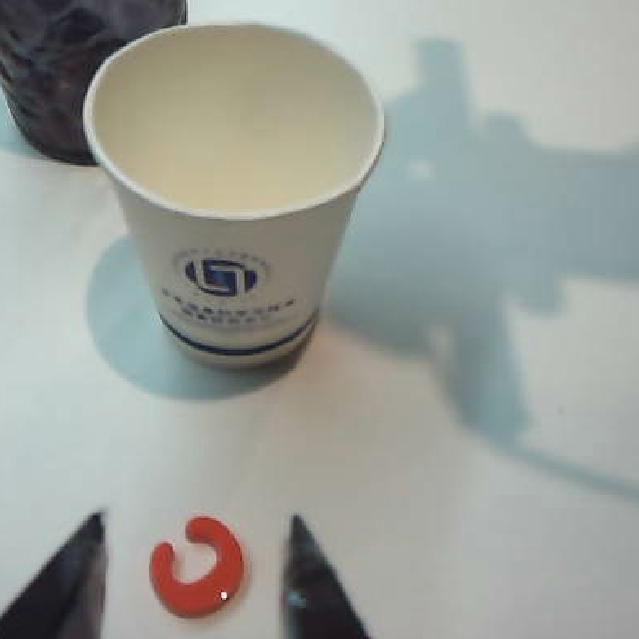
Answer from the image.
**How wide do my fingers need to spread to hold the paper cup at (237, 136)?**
67 millimetres or so.

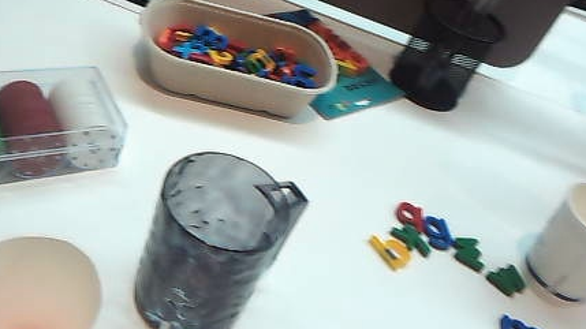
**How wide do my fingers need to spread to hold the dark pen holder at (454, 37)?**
75 millimetres or so.

